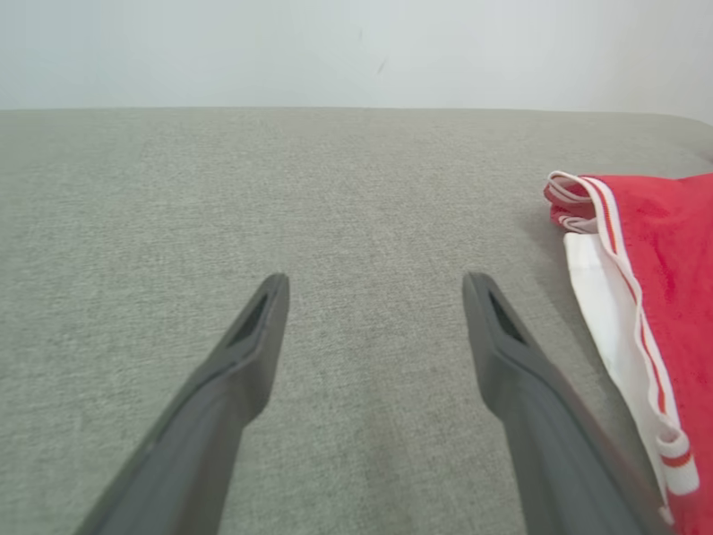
Query: Using depth, how far is point (519, 336) from point (568, 443)?
Result: 2.4 centimeters
Query: what depth is point (568, 443) at
Result: 6.6 centimeters
Query: Tell me how far into the scene point (426, 504) sits, measured from the camera.
Result: 13.8 centimeters
Query: Point (483, 257) and point (47, 104): which one is nearer to the camera?
Result: point (483, 257)
Query: How far is point (13, 259) away from point (47, 104)?
Result: 36.5 centimeters
Query: Please report the distance between the lens and point (13, 259).
Result: 18.0 centimeters
Query: Estimate depth: point (519, 336).
Result: 8.6 centimeters
